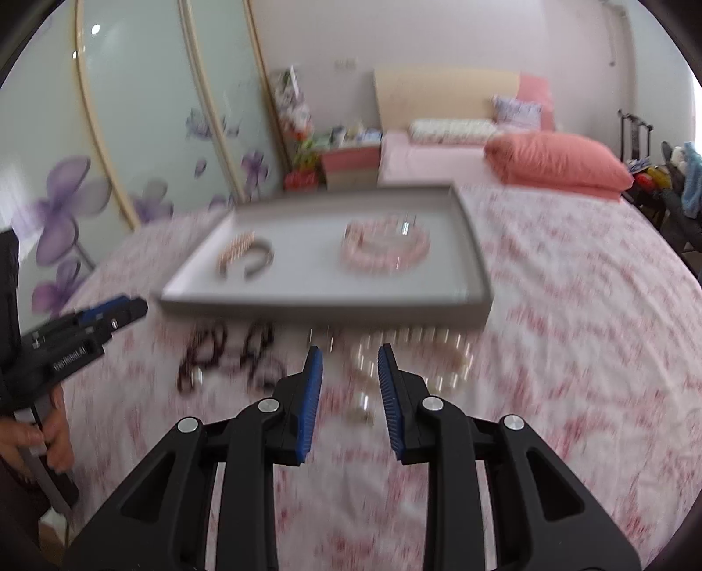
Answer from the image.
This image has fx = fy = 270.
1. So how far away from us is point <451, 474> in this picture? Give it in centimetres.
Somewhere near 4.9 cm.
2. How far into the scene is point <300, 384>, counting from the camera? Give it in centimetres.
Somewhere near 9.2 cm.
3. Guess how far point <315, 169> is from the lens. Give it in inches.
The camera is 79.4 in from point <315, 169>.
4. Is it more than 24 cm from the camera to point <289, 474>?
no
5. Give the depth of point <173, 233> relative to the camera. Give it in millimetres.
It's 444 mm away.
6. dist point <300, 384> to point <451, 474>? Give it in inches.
Close to 2.4 in.
